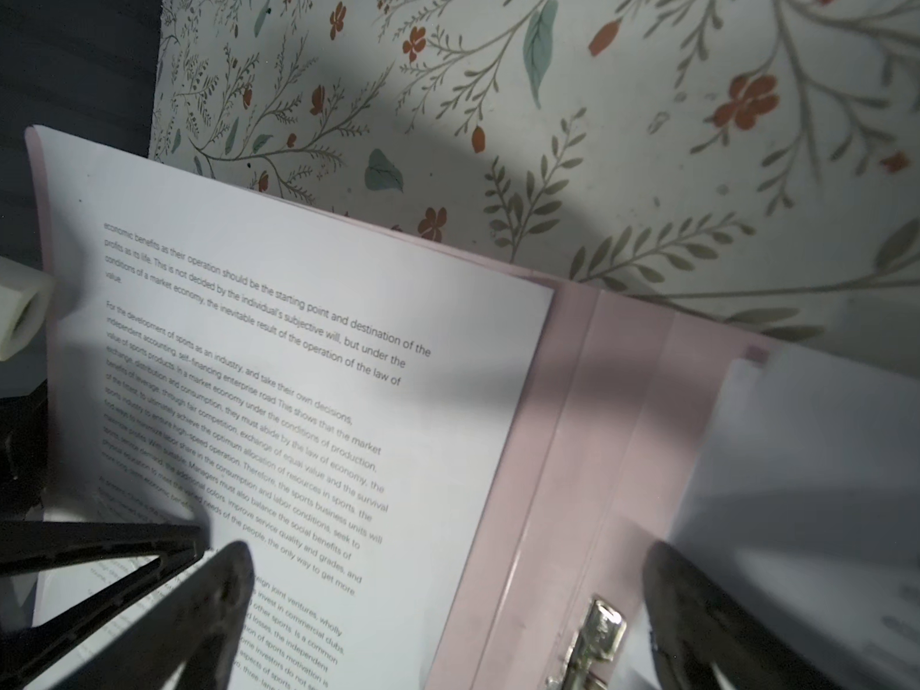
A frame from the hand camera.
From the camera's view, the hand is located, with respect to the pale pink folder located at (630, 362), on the left.
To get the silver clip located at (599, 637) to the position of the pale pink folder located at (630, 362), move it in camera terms 7 mm to the right, 78 mm up and 4 mm back.
